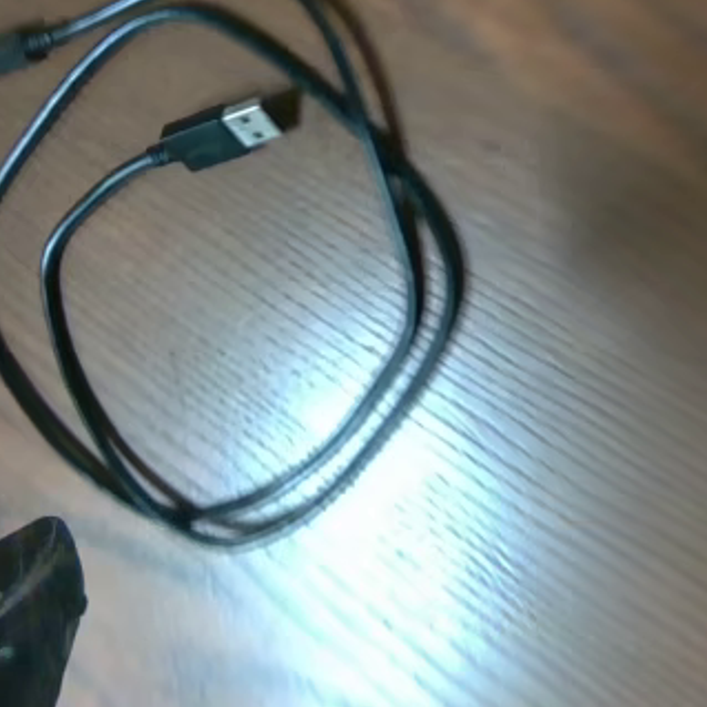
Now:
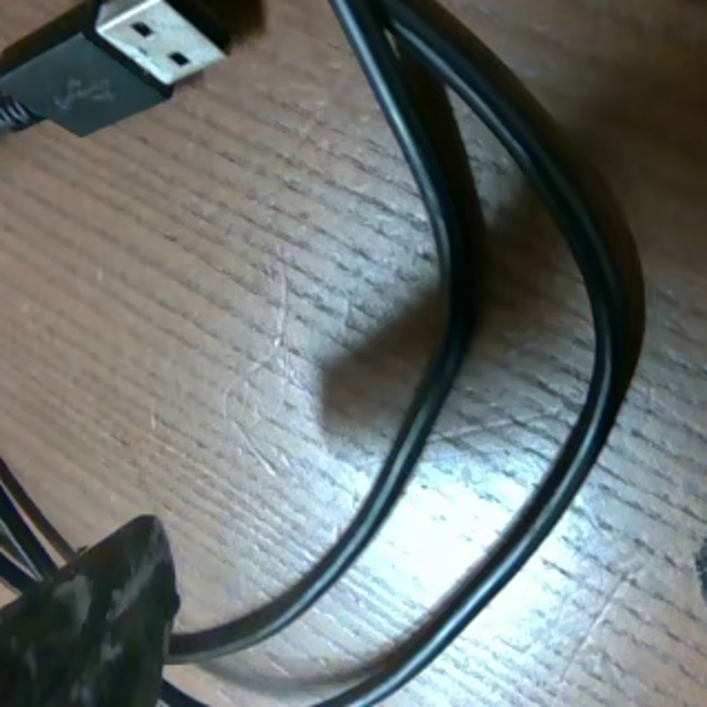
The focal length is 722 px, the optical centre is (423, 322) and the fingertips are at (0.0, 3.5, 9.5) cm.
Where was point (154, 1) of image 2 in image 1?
[255, 108]
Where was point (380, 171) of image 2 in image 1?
[347, 207]
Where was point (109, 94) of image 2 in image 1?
[218, 151]
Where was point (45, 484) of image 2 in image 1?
[106, 382]
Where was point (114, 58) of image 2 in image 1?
[226, 133]
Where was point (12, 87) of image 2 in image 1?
[167, 143]
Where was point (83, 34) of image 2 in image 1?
[216, 120]
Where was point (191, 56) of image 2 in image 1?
[265, 134]
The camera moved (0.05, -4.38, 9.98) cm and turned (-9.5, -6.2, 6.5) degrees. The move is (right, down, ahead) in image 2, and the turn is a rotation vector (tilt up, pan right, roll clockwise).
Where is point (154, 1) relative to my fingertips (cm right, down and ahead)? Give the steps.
Same point in image 1: (255, 108)
Lens distortion: small
With the camera's turn undone = (255, 108) rotated by (9.5, 6.2, -6.5) degrees = (297, -6)
Parallax in x = 297 - 154 = 143 px
Pixels from centre = 297 - 423 = -126 px
Depth = (focal length · move right - pixels from centre · move ahead) / parallax = (722 · 0.05 - (-126) · 9.98) / 143 = (36.1 - (-1257.48)) / 143 = 1293.58 / 143 = 9.0 cm
Right of the camera = (x - centre x) · depth / focal length = (154 - 423) · 9.0 / 722 = -3.4 cm
Down from the camera = (y - centre y) · depth / focal length = (1 - 322) · 9.0 / 722 = -4.0 cm
Offset = (right, down, depth) - fingertips = (-3.4, -4.0, 9.0) - (0.0, 3.5, 9.5) = (-3.4, -7.5, -0.5) cm
Between the fingers? no
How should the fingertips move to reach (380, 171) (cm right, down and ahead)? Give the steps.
Same point in image 1: (347, 207)
Lens distortion: small
With the camera's turn undone = (347, 207) rotated by (9.5, 6.2, -6.5) degrees = (404, 86)
Parallax in y = 86 - 171 = -85 px
Pixels from centre = 86 - 322 = -236 px
Depth = (focal length · move down - pixels from centre · move ahead) / parallax = (722 · (-4.38) - (-236) · 9.98) / (-85) = (-3162.36 - (-2355.28)) / (-85) = -807.08 / (-85) = 9.5 cm
Right of the camera = (x - centre x) · depth / focal length = (380 - 423) · 9.5 / 722 = -0.6 cm
Down from the camera = (y - centre y) · depth / focal length = (171 - 322) · 9.5 / 722 = -2.0 cm
Offset = (right, down, depth) - fingertips = (-0.6, -2.0, 9.5) - (0.0, 3.5, 9.5) = (-0.6, -5.5, 0.0) cm
Between the fingers? no
